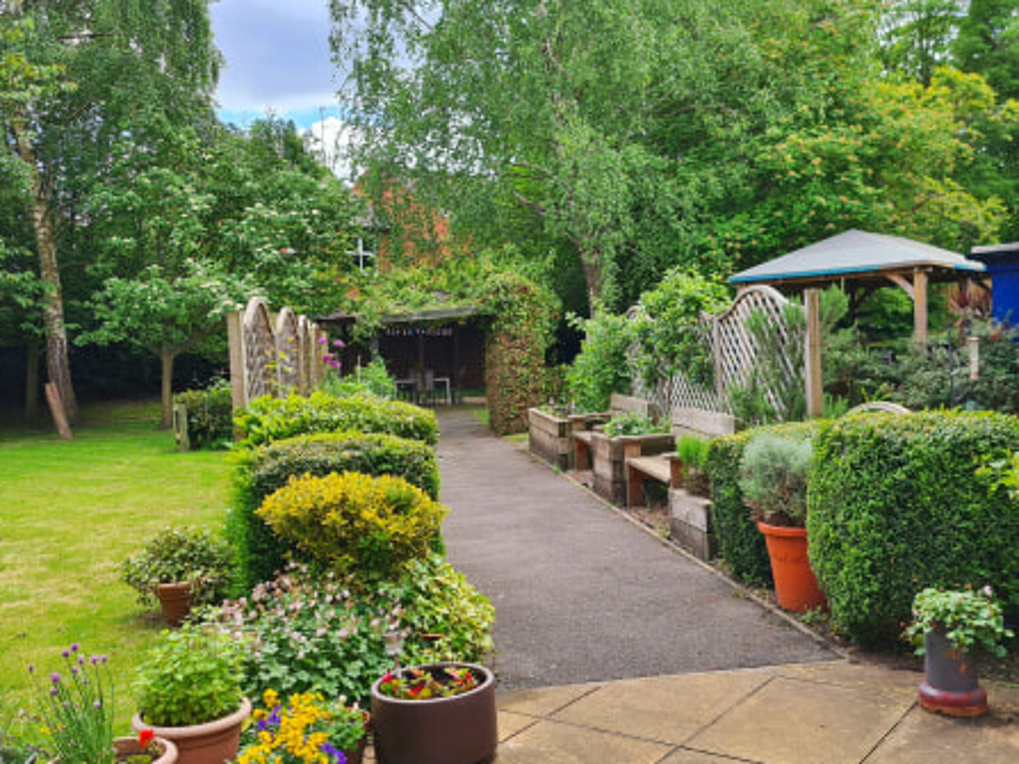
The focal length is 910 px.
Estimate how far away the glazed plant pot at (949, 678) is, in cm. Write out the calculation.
Endpoints: (939, 629), (939, 714)
True span ≈ 35.2 cm
Apparent span = 714 - 629 = 85 px
Distance = focal length × true span / apparent span = 910 × 35.2 / 85 = 376.8 cm
